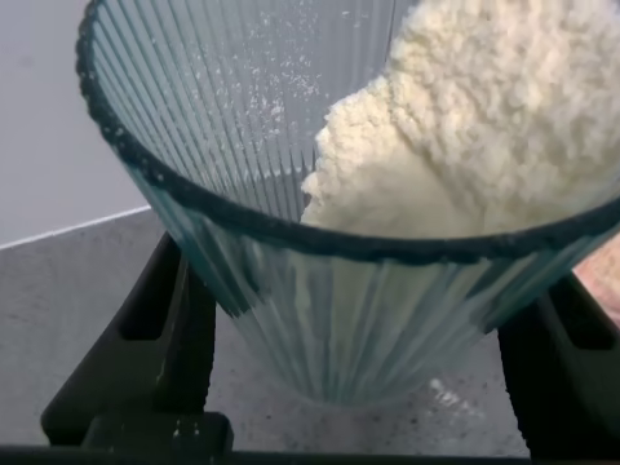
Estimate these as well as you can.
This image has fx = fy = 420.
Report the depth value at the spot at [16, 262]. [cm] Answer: Approximately 38.3cm.
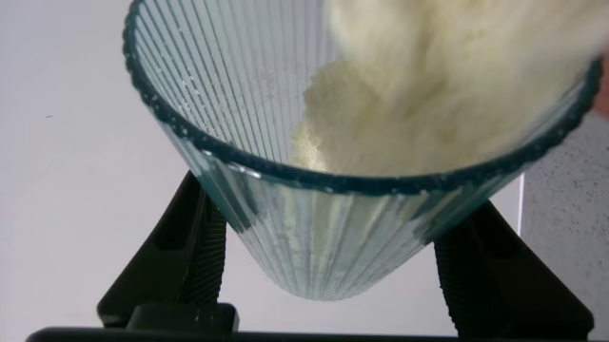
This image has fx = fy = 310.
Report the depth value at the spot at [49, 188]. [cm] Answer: Approximately 39.2cm.
